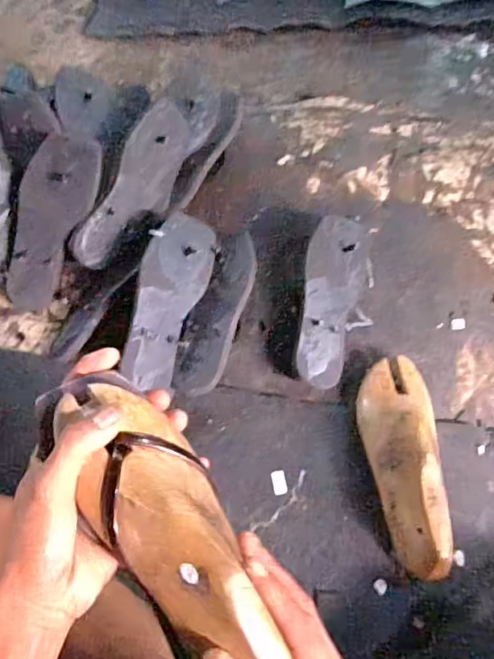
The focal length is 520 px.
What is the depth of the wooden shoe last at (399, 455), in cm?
54.3
